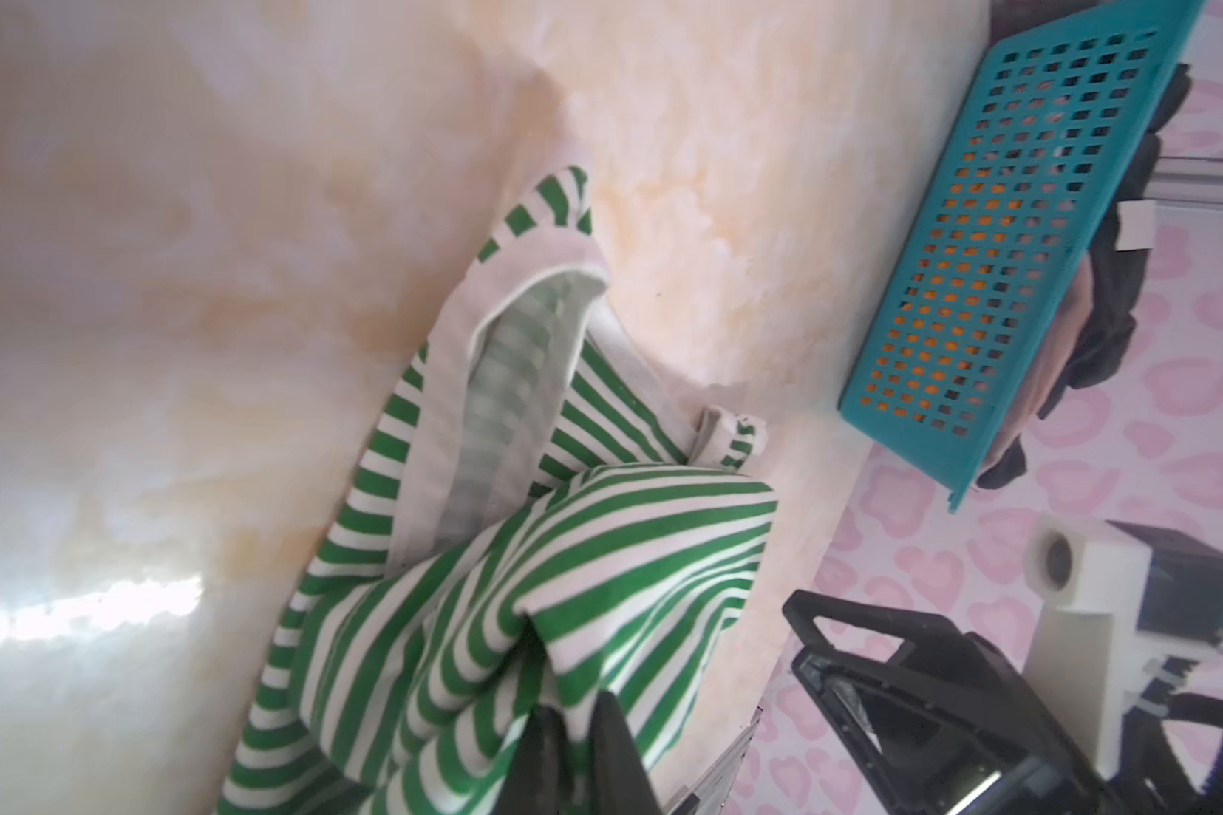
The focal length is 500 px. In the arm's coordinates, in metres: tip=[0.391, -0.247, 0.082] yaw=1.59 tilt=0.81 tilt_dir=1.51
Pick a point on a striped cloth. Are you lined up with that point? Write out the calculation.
Striped cloth: pixel (579, 596)
Where the gripper would land if it went straight down: (445, 599)
Error right in the picture ≈ 0.010 m
Error up in the picture ≈ 0.019 m
Picture right, in the arm's axes = (cos(yaw), sin(yaw)) = (cos(1.59), sin(1.59)) = (-0.019, 1.000)
Picture up, in the arm's axes = (-sin(yaw), cos(yaw)) = (-1.000, -0.019)
Move = error right · picture right + error up · picture up = 0.010 · (-0.019, 1.000) + 0.019 · (-1.000, -0.019) = (-0.019, 0.010) m
New position = tip + move = (0.391, -0.247) + (-0.019, 0.010) = (0.372, -0.237) m
Distance to move = √((-0.019)² + 0.010²) = 0.021 m
Lined up (within 0.02 m)? 0.021 ≥ 0.02, so no
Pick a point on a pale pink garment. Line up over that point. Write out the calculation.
Pale pink garment: pixel (1077, 304)
Where the gripper would land if it went straight down: (445, 599)
Error right in the picture ≈ 0.410 m
Error up in the picture ≈ 0.003 m
Picture right, in the arm's axes = (cos(yaw), sin(yaw)) = (cos(1.59), sin(1.59)) = (-0.019, 1.000)
Picture up, in the arm's axes = (-sin(yaw), cos(yaw)) = (-1.000, -0.019)
Move = error right · picture right + error up · picture up = 0.410 · (-0.019, 1.000) + 0.003 · (-1.000, -0.019) = (-0.011, 0.410) m
New position = tip + move = (0.391, -0.247) + (-0.011, 0.410) = (0.380, 0.163) m
Distance to move = √((-0.011)² + 0.410²) = 0.410 m
Lined up to begin with (within 0.02 m)? 0.410 ≥ 0.02, so no
